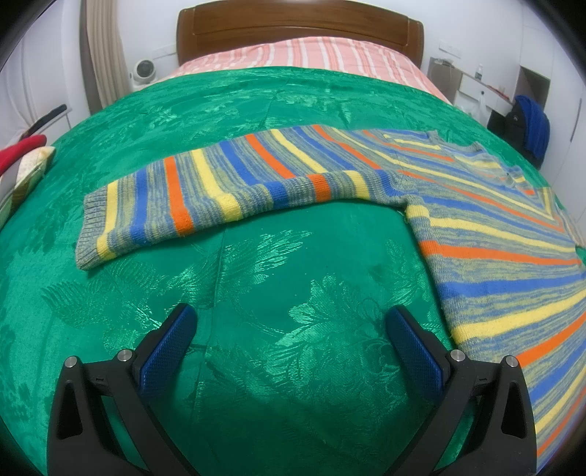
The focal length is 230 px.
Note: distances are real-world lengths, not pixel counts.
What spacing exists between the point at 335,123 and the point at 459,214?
196 mm

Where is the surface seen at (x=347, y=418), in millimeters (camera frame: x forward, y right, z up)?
(70, 23, -72)

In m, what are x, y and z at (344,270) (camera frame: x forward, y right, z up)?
(0.113, 0.027, -0.014)

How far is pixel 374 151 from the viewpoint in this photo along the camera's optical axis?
207 mm

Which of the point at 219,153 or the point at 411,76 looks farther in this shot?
the point at 411,76

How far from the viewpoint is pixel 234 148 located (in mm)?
186

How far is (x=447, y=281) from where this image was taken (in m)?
0.10

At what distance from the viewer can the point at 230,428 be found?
0.214 feet

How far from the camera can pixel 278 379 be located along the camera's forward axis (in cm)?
8.1

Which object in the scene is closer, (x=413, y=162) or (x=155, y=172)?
(x=155, y=172)

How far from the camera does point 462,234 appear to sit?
5.08 inches

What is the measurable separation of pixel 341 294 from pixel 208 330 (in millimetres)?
63

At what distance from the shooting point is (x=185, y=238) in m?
0.12

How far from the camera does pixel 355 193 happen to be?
0.15 m

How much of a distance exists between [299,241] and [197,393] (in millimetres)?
92

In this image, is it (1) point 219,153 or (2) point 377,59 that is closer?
(1) point 219,153

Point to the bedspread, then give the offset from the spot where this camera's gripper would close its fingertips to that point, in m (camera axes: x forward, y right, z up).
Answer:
(293, 275), offset (-0.021, 0.002, 0.019)

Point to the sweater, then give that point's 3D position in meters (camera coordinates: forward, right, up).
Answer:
(476, 234), at (0.130, 0.142, 0.006)

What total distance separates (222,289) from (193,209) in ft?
0.16
